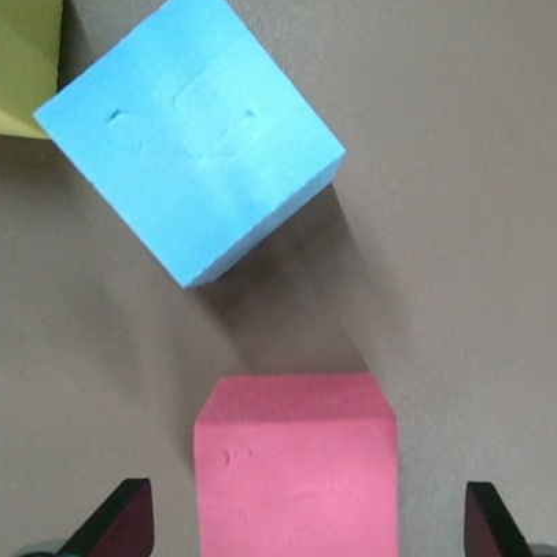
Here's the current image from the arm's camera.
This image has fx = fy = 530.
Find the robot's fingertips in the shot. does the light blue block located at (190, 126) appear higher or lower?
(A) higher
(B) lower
A

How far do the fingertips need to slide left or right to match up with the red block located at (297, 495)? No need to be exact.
Left 3 millimeters

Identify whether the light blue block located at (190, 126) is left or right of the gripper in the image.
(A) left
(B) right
A

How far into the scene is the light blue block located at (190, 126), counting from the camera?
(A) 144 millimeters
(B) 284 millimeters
A

